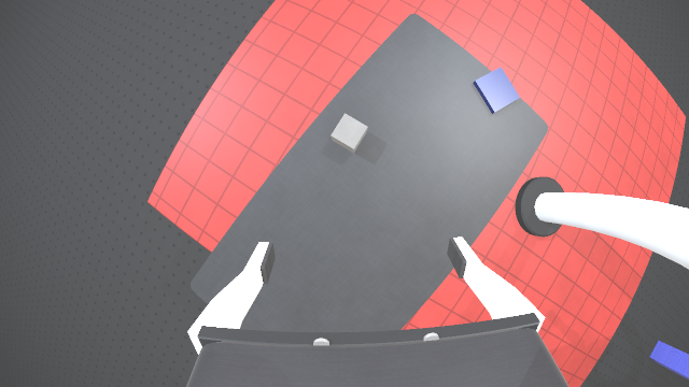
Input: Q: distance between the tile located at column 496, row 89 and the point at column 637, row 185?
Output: approximately 0.359 m
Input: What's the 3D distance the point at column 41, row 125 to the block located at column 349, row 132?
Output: approximately 1.897 m
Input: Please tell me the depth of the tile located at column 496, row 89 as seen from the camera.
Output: approximately 0.414 m
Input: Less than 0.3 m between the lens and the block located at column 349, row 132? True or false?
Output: false
